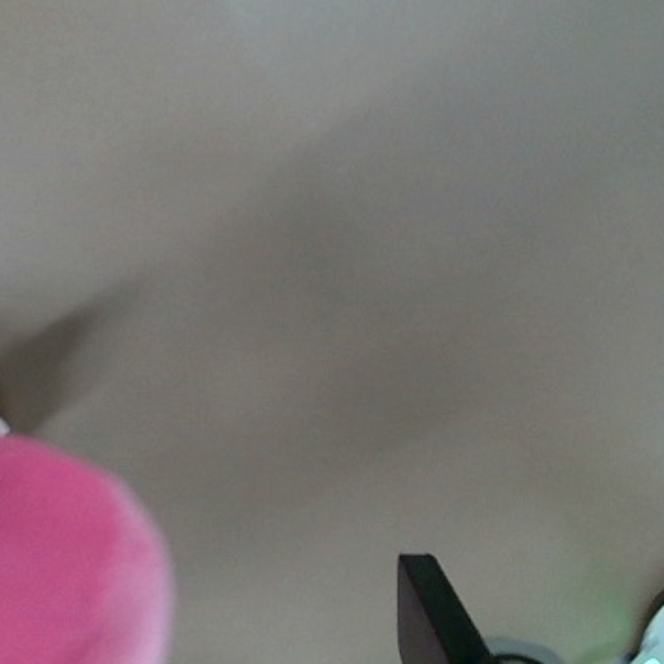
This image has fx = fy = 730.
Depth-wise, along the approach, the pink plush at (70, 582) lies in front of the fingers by 0.9 inches.
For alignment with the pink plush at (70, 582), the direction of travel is left.
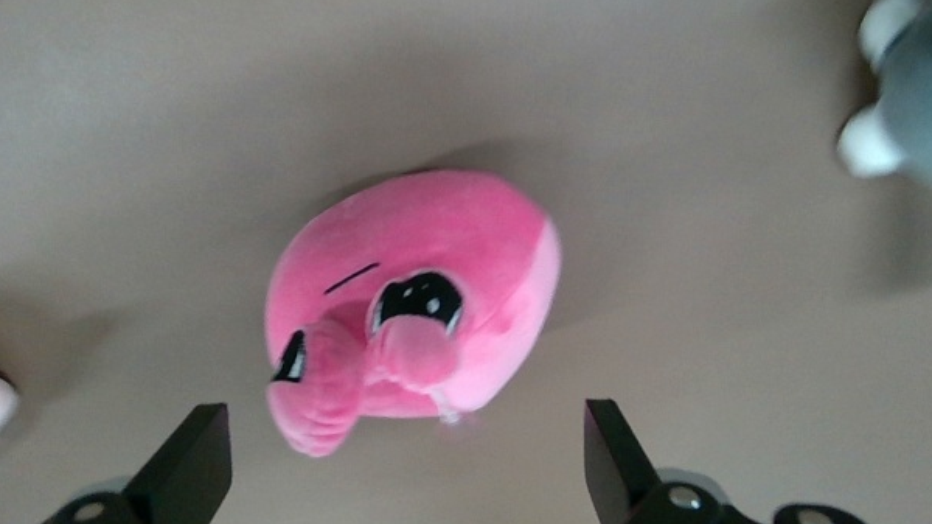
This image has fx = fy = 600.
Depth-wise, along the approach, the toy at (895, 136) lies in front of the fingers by 8.0 inches.
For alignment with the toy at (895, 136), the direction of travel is right.
